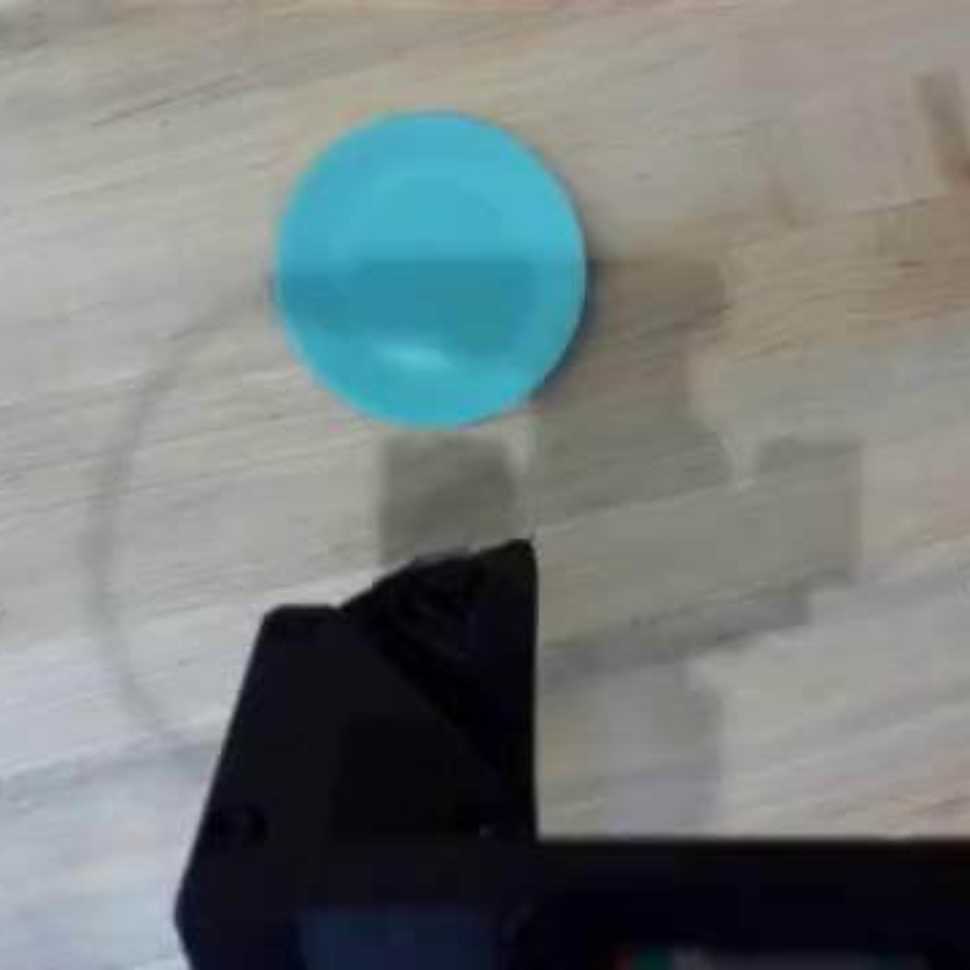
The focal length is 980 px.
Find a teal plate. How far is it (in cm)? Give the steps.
Position in the image: (432, 243)
Endpoints: (276, 269), (586, 269)
Size in pixels = 586 - 276 = 310 px
Actual size: about 11.6 cm
Depth = focal length * actual size / size in pixels = 980 * 11.6 / 310 = 36.7 cm
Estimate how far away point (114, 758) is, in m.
0.388
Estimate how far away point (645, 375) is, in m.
0.386
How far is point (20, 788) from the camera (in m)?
0.387
